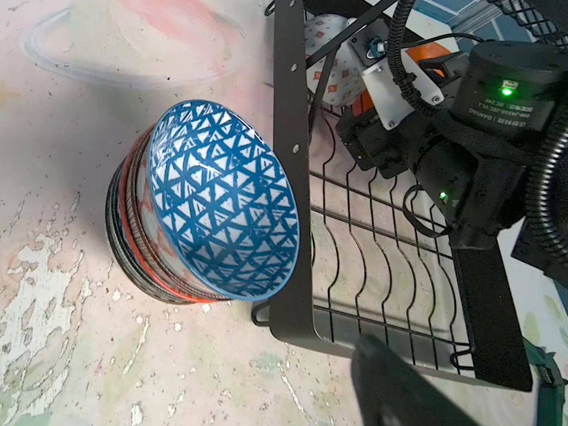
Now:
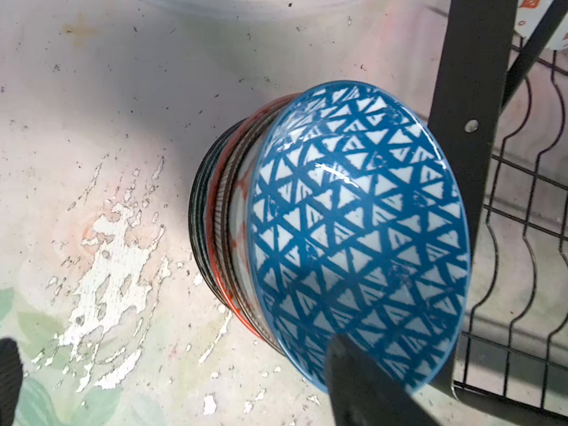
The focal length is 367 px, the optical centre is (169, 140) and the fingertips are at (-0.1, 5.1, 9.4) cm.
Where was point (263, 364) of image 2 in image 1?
[180, 367]
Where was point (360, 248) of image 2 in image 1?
[234, 226]
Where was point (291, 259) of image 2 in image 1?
[186, 237]
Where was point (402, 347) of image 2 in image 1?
[265, 274]
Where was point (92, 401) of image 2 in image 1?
out of view
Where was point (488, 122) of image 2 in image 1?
[304, 145]
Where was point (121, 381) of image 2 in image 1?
[50, 404]
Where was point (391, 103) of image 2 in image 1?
[233, 116]
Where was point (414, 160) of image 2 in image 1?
[255, 155]
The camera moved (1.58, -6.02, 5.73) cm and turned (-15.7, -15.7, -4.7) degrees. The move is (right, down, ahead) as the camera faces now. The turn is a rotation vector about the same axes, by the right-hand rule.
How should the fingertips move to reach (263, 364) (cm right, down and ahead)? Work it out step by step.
In image 1: (180, 367)
Lens distortion: small
Corrected for the turn = (180, 367) rotated by (15.7, 15.7, 4.7) degrees = (263, 255)
Shift in y = 255 - 364 = -109 px
Pixels from centre = 255 - 140 = 115 px
Depth = (focal length * move down - pixels from centre * move ahead) / shift = (367 * (-6.02) - 115 * 5.73) / (-109) = (-2209.34 - 658.95) / (-109) = -2868.29 / (-109) = 26.3 cm
Right of the camera ~ 6.8 cm
Down from the camera ~ 14.9 cm
From the fingertips = (right, down, depth) - fingertips = (6.8, 14.9, 26.3) - (-0.1, 5.1, 9.4) = (6.9, 9.8, 16.9) cm
If I closed now, would that point be between the fingertips? no
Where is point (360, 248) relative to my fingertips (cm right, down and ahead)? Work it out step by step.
In image 1: (234, 226)
Lens distortion: small
Corrected for the turn = (234, 226) rotated by (15.7, 15.7, 4.7) degrees = (339, 136)
Shift in y = 136 - 248 = -112 px
Pixels from centre = 136 - 140 = -4 px
Depth = (focal length * move down - pixels from centre * move ahead) / shift = (367 * (-6.02) - (-4) * 5.73) / (-112) = (-2209.34 - (-22.92)) / (-112) = -2186.42 / (-112) = 19.5 cm
Right of the camera ~ 10.2 cm
Down from the camera ~ 5.4 cm
From the fingertips = (right, down, depth) - fingertips = (10.2, 5.4, 19.5) - (-0.1, 5.1, 9.4) = (10.3, 0.3, 10.1) cm
If I closed now, would that point be between the fingertips? no
